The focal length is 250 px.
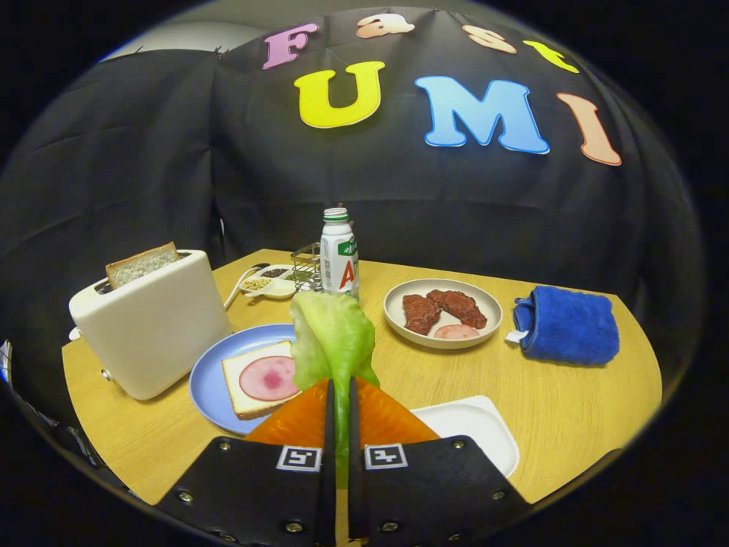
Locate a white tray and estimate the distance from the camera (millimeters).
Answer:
[478,429], 187 millimeters

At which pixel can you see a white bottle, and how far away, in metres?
(339, 254), 0.387 metres

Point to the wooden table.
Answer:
[572, 395]

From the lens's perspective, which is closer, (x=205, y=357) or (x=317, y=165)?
(x=205, y=357)

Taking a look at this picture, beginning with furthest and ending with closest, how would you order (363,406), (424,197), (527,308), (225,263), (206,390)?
(225,263) → (424,197) → (527,308) → (206,390) → (363,406)

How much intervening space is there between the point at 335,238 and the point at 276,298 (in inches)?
9.11

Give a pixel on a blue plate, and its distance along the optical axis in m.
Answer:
(208, 375), 0.251 m

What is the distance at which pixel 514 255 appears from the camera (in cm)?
59.4

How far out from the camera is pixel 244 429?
186 millimetres

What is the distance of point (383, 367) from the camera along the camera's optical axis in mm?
317

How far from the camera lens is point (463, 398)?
0.246 meters

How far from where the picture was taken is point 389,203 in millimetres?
660

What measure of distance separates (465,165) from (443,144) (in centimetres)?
8.4

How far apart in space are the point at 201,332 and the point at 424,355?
32.7cm

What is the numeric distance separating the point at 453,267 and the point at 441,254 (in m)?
0.056

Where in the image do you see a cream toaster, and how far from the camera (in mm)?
[151,327], 211 mm

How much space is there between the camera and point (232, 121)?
683 mm

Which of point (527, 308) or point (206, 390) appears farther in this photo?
point (527, 308)

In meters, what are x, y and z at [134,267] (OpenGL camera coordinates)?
(-0.291, 0.013, -0.214)

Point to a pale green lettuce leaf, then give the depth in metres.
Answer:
[333,339], 0.153 metres

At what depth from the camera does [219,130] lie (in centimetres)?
71.3

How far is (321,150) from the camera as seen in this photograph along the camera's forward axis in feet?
2.141

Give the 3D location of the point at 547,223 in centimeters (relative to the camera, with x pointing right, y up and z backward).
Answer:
(49.8, 15.9, -52.4)
